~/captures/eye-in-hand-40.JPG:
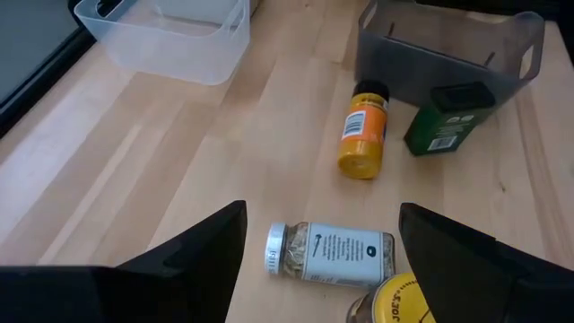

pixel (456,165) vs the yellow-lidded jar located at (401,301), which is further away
Pixel (456,165)
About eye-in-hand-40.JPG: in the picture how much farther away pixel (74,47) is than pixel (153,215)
13.1 centimeters
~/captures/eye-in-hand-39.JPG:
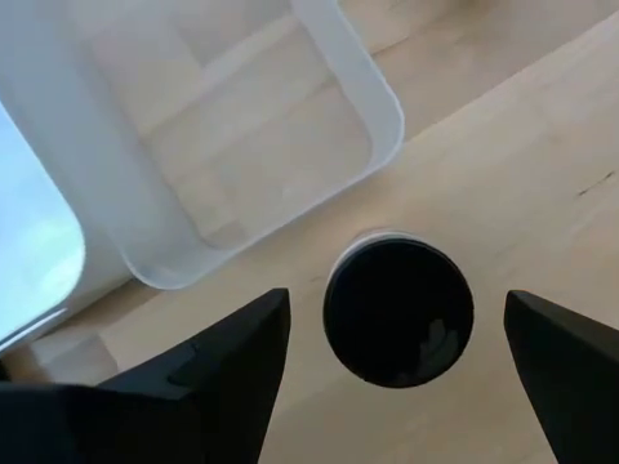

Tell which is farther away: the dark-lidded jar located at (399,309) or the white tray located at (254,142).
The white tray
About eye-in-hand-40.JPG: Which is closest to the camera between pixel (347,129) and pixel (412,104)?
Pixel (347,129)
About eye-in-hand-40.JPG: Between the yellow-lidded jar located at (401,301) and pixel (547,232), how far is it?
24.3 centimeters
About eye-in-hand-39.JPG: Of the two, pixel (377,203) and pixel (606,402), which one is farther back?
Pixel (377,203)
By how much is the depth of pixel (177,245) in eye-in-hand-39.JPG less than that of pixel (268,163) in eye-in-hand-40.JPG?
9.9 centimeters
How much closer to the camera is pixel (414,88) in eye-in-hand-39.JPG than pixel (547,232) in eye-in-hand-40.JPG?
6.8 centimeters
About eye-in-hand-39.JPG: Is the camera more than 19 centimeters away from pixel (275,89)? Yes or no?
Yes
